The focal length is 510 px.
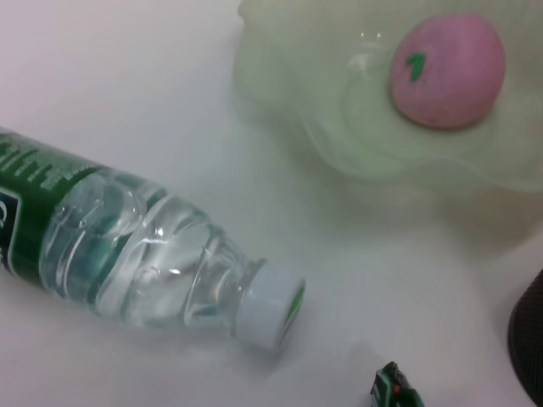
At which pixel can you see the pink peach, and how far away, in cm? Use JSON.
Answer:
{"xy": [447, 69], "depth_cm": 27.7}

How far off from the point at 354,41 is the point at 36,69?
0.21 metres

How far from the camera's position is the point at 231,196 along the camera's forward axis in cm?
27.8

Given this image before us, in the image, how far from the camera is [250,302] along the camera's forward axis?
0.19 metres

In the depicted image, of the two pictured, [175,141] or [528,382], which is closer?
[528,382]

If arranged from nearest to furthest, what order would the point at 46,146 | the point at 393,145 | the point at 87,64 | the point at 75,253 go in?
the point at 75,253
the point at 46,146
the point at 393,145
the point at 87,64

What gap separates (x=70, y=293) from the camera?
0.668 ft

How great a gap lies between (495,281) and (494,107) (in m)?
0.12

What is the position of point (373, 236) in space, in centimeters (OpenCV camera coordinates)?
(4.9, 1.6, 26.0)

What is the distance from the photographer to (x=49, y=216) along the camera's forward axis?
0.20 m

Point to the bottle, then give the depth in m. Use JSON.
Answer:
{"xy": [128, 246], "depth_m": 0.196}

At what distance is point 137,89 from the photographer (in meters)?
0.33

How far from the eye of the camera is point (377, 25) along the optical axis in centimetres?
34.5

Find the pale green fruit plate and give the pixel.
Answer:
(297, 102)

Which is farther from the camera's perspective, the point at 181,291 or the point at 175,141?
the point at 175,141

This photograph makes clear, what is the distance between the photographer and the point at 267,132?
308 mm

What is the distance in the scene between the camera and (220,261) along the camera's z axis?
0.20 meters

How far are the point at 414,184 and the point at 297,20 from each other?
0.13 meters

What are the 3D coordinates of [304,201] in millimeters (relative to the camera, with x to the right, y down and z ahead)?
(14, -2, 275)

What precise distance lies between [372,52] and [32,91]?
0.22m
